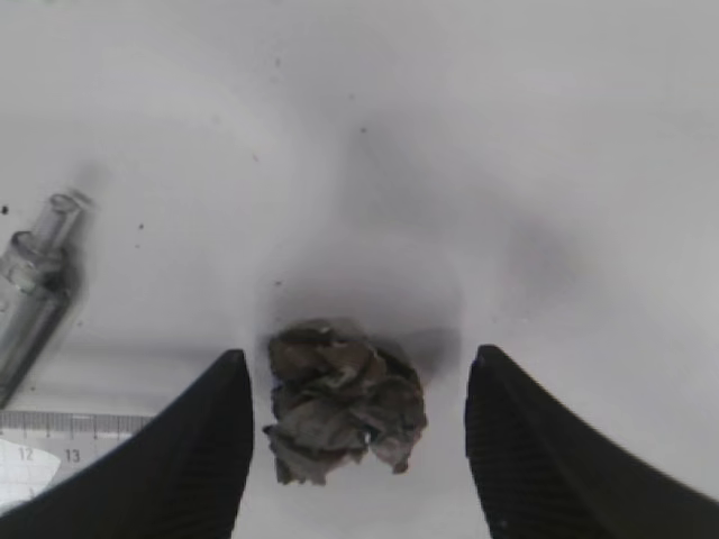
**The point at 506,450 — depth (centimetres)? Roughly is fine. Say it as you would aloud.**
Nine centimetres.

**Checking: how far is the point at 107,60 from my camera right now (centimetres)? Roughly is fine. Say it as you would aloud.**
Eleven centimetres.

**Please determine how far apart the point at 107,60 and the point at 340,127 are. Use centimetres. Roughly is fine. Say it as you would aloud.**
Five centimetres.

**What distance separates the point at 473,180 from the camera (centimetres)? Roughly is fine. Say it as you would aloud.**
Twelve centimetres.

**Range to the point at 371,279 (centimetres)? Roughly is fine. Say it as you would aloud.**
Thirteen centimetres.

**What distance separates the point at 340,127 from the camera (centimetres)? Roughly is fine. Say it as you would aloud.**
Eleven centimetres.

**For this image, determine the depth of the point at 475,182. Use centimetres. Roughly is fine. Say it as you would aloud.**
Twelve centimetres.

